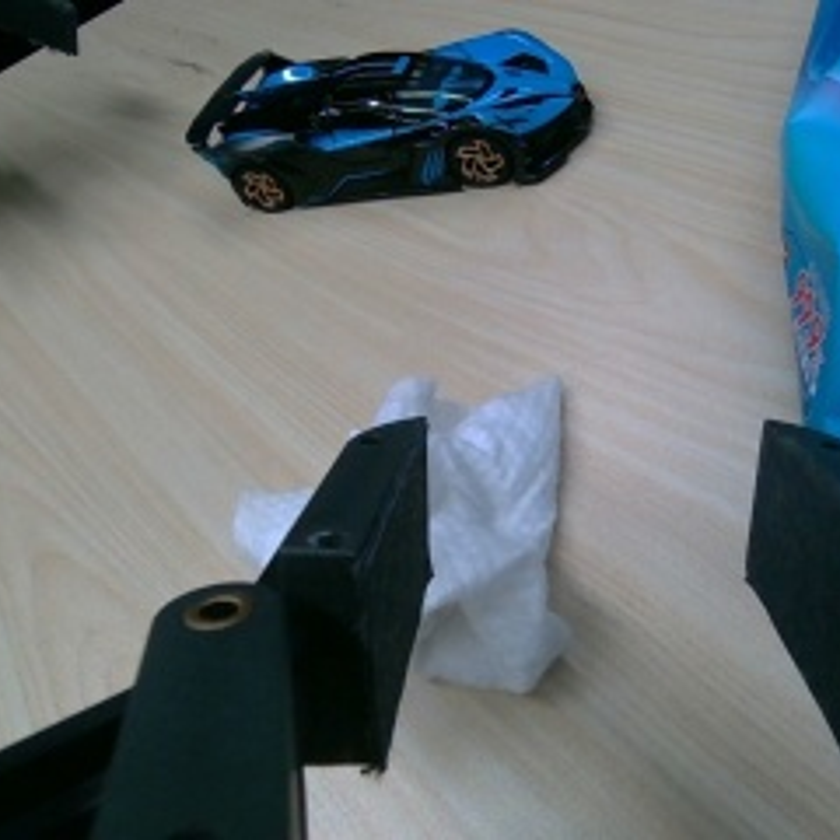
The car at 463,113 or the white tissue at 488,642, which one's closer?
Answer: The white tissue
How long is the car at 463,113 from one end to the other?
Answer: 150 mm
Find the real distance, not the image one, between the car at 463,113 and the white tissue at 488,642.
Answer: 186 mm
